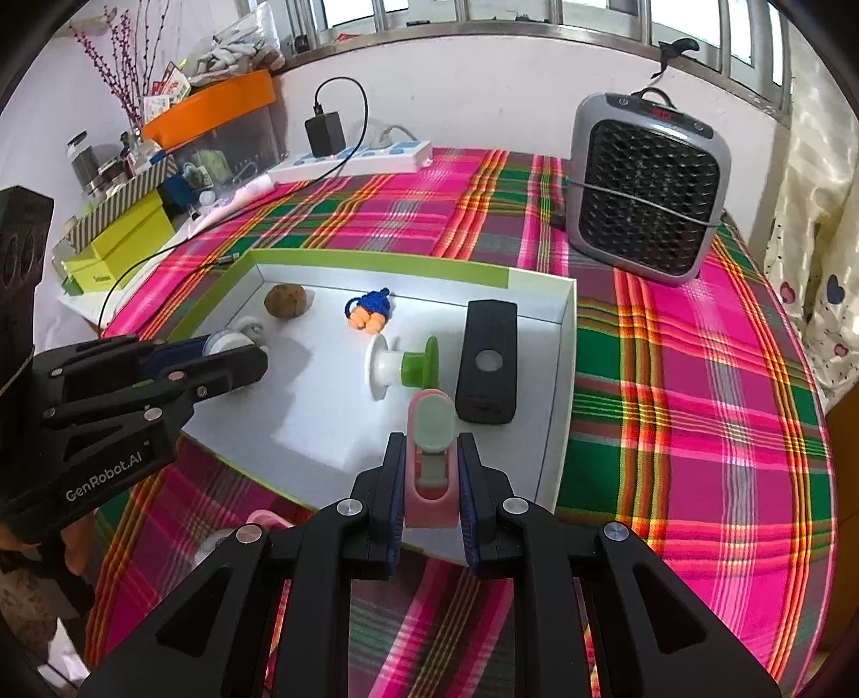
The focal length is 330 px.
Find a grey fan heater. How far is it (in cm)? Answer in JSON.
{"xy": [648, 173], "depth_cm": 14.9}
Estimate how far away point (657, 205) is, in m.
0.16
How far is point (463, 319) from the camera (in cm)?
19.7
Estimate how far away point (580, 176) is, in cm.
18.1
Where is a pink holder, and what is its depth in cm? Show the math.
Location: (430, 491)
Edges: (406, 458), (457, 458)
Size in the image = 457 − 406 = 51 px
Real size ≈ 1.7 cm
Distance from the camera = focal length × real size ÷ size in the image = 330 × 1.7 ÷ 51 = 11.0 cm
